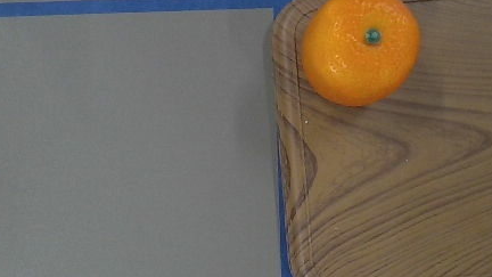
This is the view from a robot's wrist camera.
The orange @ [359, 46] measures 3 in across.
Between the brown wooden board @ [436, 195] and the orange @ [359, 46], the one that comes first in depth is the orange.
